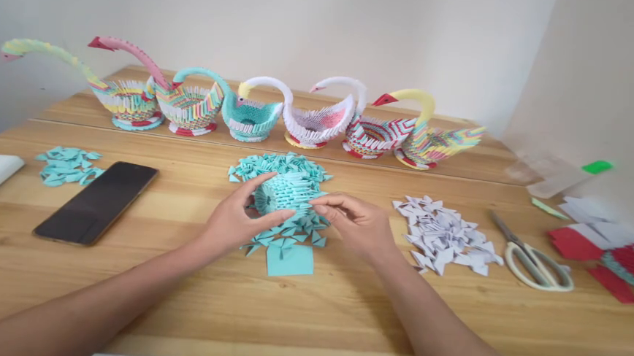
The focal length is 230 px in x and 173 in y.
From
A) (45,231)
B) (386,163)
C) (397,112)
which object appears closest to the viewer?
(45,231)

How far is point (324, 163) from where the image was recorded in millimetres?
508

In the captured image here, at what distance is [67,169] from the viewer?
0.306 metres

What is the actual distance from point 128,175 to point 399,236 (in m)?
0.466

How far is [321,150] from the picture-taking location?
1.758 ft

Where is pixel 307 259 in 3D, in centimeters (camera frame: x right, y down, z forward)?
(-1.6, 14.8, 34.3)

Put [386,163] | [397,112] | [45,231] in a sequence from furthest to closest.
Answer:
[397,112] → [386,163] → [45,231]

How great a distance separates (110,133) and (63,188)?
6.93 inches

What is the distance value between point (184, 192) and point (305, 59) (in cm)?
63.0

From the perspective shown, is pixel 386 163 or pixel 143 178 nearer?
pixel 143 178

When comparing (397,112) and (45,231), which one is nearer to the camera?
(45,231)

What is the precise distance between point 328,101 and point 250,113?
0.287m

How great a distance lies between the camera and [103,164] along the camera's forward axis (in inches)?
13.41

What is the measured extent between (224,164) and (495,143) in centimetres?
83.8

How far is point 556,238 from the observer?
526 mm

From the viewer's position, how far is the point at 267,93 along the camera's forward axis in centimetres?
60.3

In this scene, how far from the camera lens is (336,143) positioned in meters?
0.564

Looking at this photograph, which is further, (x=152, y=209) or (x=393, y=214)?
(x=393, y=214)

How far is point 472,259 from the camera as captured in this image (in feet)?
1.414

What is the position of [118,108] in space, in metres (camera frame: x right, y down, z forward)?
(-0.369, -0.169, 0.354)

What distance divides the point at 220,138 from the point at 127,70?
0.444 metres

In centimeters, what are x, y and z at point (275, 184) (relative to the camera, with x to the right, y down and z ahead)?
(-5.2, 1.0, 28.0)

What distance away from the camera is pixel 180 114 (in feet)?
1.261
